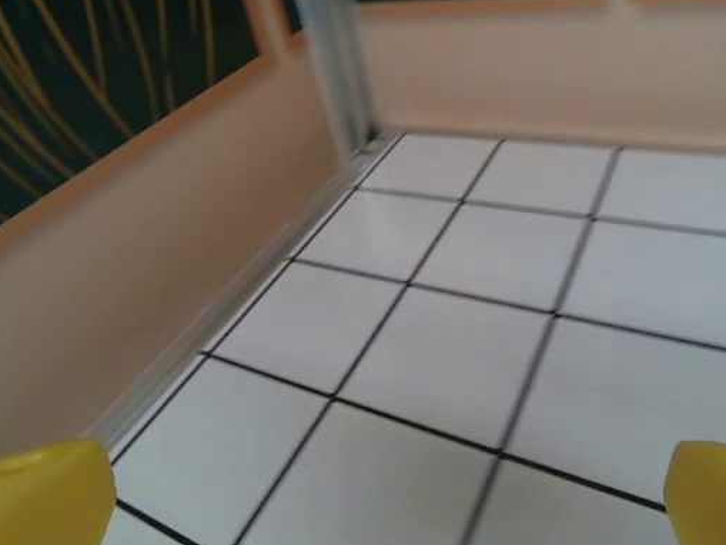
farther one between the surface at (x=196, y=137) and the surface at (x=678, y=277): The surface at (x=196, y=137).
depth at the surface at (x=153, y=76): 0.40 metres.
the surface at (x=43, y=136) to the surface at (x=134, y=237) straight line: 0.09 metres.
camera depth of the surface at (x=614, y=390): 0.29 metres.
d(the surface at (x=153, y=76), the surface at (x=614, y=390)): 0.36 metres.
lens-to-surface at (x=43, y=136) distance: 0.34 metres.
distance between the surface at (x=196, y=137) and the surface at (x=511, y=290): 0.27 metres.
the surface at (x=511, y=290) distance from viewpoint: 0.36 metres.
